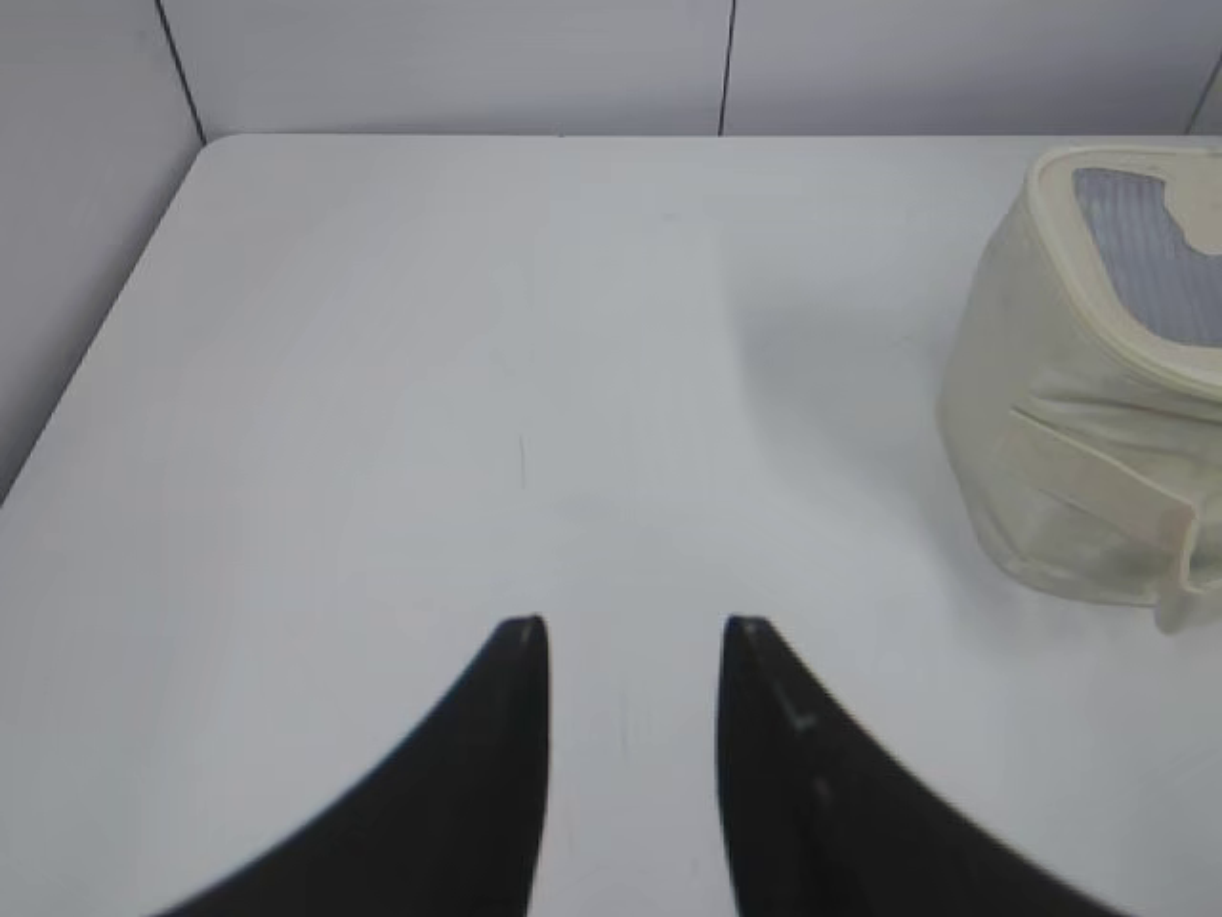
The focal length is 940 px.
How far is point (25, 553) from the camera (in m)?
0.429
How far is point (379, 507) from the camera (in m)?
0.449
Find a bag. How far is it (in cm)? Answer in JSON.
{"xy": [1072, 461], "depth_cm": 36.5}
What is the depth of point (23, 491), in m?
0.454
